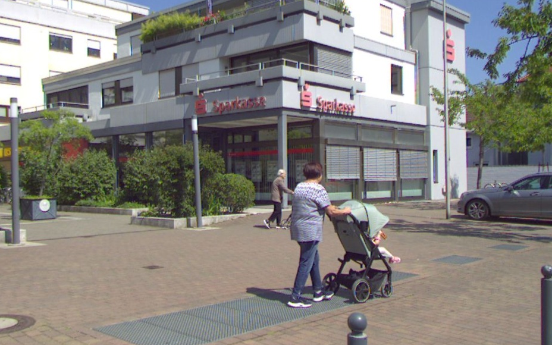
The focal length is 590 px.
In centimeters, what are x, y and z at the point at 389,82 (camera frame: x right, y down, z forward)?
(509, -395, 2782)

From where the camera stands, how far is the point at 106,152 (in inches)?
1168

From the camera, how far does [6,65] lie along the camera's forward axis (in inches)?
1510

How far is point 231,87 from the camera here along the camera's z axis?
1026 inches

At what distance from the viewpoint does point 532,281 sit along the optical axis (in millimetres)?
8510

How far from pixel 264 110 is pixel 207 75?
18.2 ft

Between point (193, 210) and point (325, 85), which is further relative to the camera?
point (325, 85)

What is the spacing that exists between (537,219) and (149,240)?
1179 centimetres

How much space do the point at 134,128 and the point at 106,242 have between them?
577 inches

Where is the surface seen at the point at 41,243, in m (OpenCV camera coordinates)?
(-5.03, 1.46, 12.13)

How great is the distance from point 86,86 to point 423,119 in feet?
58.7

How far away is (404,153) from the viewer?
2755 centimetres

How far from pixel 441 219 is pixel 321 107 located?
6695 millimetres

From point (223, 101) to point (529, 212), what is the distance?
36.0 feet

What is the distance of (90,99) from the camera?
104 feet

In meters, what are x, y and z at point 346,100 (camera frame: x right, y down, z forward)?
(2.71, -2.77, 23.90)

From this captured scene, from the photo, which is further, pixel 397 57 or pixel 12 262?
pixel 397 57

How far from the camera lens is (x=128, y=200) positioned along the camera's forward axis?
24027 mm

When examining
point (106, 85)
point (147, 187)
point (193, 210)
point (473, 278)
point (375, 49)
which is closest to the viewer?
point (473, 278)

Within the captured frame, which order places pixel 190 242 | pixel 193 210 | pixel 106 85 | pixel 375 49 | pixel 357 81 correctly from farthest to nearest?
1. pixel 106 85
2. pixel 375 49
3. pixel 357 81
4. pixel 193 210
5. pixel 190 242

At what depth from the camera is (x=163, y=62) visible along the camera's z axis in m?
27.8

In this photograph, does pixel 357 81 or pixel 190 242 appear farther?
pixel 357 81

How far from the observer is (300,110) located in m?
21.6
